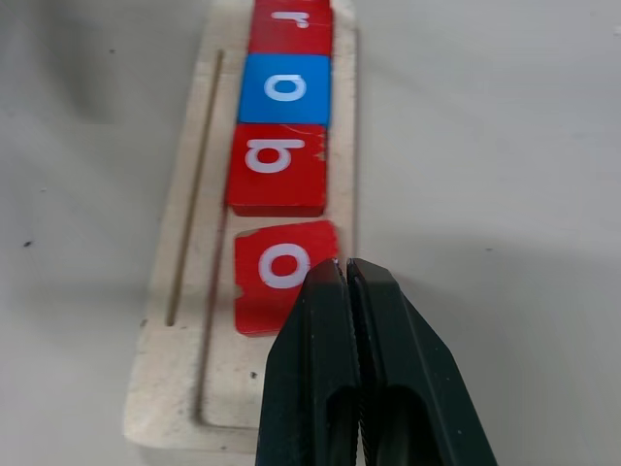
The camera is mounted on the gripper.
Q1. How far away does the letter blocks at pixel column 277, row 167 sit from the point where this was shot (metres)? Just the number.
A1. 0.123

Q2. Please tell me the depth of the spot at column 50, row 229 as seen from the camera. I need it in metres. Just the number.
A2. 0.126

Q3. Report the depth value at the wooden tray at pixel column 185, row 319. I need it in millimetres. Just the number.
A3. 112

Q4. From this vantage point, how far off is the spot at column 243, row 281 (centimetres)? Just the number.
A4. 10.7

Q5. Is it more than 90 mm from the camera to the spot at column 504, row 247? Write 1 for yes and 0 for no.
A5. 1

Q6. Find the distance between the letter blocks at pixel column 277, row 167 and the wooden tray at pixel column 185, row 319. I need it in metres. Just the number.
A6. 0.054

